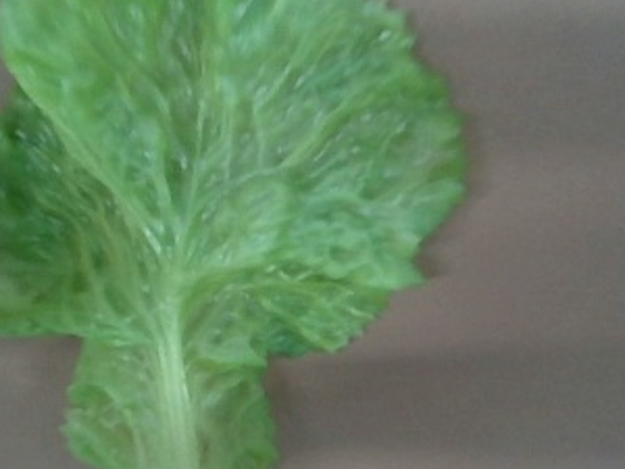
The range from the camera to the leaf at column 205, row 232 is 19 cm.
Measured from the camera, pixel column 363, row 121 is 19 cm away.
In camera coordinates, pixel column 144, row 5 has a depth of 18 cm.
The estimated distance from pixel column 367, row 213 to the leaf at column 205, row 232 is 4 cm.
